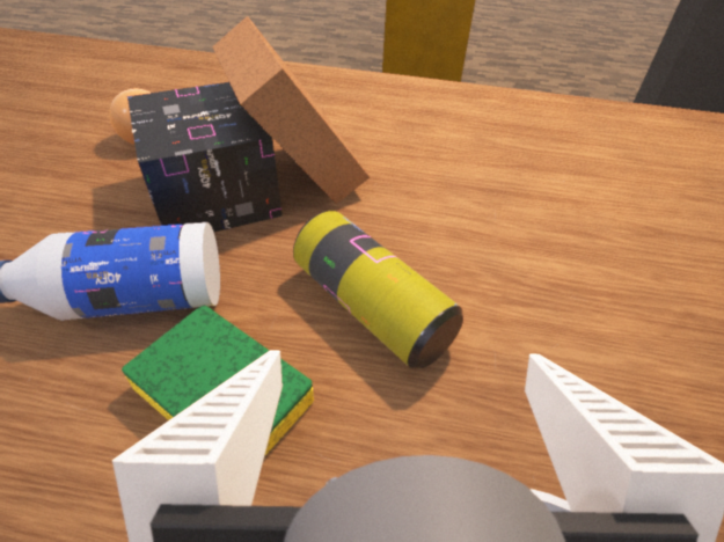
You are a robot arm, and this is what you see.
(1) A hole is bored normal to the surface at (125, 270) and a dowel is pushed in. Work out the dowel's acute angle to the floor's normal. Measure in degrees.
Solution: 44
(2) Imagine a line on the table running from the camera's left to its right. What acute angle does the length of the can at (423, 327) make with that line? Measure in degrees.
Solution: 48
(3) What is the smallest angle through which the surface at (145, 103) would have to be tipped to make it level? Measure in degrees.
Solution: 0
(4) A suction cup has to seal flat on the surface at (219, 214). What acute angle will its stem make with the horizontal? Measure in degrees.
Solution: 0
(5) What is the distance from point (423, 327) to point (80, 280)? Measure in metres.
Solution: 0.225
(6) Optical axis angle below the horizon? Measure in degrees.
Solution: 47
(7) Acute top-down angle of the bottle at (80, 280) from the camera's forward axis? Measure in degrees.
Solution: 80
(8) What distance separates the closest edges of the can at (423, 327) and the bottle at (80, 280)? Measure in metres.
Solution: 0.059
